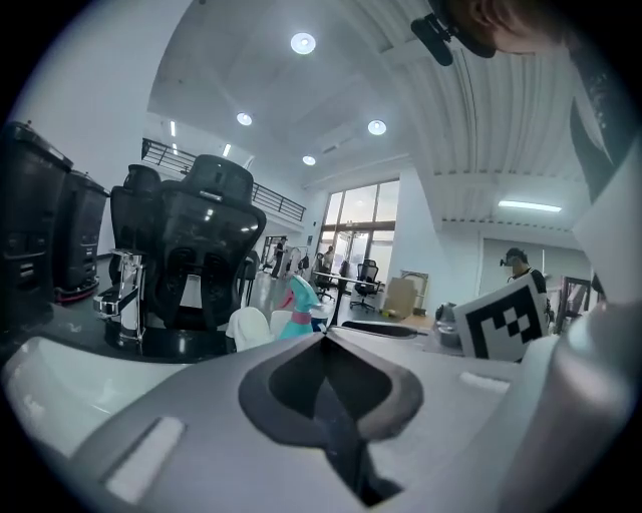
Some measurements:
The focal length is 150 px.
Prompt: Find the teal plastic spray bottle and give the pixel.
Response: x=300, y=305

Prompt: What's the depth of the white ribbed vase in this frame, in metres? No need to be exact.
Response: White ribbed vase not found.

